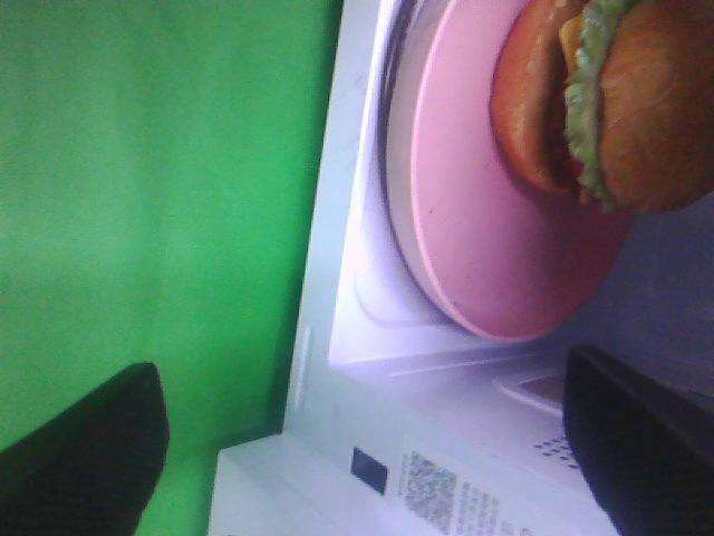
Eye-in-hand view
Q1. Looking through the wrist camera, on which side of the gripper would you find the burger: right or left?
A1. Right.

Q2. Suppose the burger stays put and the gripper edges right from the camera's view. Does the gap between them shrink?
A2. Yes.

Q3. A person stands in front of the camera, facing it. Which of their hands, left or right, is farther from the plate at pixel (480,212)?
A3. Right.

